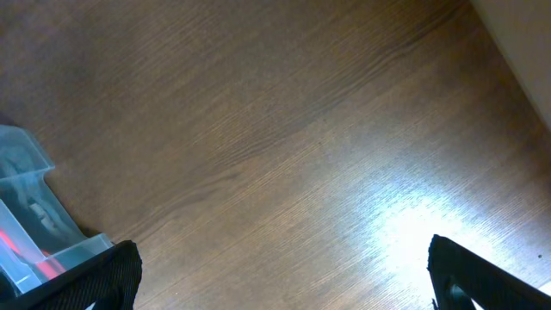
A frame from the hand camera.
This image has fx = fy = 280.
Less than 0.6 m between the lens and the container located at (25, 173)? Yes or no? Yes.
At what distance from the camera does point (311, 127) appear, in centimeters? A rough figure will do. 37 cm.
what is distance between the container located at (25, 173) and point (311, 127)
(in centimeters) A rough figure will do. 35 cm.
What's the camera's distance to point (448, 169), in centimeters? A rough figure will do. 37 cm.
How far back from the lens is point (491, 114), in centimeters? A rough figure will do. 37 cm.
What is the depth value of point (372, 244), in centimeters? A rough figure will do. 38 cm.
